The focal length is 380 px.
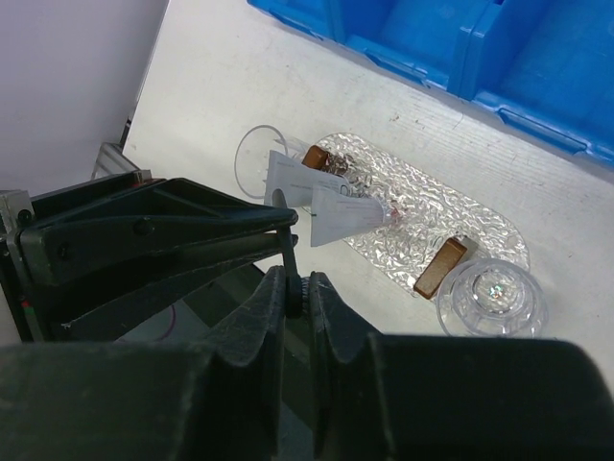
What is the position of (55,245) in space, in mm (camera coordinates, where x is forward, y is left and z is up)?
(142, 95, -6)

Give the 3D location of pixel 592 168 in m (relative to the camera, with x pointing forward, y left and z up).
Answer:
(0.341, -0.263, 0.055)

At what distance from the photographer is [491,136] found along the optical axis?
385mm

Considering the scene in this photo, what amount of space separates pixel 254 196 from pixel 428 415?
53.1 cm

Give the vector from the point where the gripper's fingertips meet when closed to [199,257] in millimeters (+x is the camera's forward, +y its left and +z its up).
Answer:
(41, 50, 4)

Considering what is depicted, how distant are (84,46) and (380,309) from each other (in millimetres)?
651

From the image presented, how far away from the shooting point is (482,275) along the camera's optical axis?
364 millimetres

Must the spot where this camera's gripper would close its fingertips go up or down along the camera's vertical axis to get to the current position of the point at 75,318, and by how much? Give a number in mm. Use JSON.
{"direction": "down", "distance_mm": 18}

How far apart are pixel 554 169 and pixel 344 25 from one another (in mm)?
252

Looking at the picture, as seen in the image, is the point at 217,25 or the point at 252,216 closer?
the point at 252,216

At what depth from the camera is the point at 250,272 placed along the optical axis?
561 mm

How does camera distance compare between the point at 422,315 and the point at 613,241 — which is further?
the point at 422,315

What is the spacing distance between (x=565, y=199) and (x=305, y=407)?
0.400m

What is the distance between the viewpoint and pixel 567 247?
13.90 inches

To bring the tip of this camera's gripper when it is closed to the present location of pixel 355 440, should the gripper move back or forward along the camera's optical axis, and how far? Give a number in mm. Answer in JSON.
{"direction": "back", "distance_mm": 104}

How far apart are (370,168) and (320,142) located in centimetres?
7.9

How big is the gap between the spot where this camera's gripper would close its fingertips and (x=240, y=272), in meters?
0.435

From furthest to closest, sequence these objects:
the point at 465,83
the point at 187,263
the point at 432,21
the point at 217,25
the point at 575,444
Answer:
the point at 217,25 > the point at 432,21 > the point at 465,83 > the point at 187,263 > the point at 575,444

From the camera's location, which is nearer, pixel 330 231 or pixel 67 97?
pixel 330 231

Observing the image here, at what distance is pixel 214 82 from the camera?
1.942 feet

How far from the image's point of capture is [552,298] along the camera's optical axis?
36.0 centimetres

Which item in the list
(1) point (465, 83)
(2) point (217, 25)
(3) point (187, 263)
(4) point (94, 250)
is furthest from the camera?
(2) point (217, 25)

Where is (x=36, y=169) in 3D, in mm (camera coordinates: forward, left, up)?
(690, 495, 110)

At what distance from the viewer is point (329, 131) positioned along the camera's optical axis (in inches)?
19.10

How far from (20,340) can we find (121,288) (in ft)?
0.138

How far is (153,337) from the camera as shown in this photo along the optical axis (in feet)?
2.247

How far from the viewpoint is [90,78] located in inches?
26.61
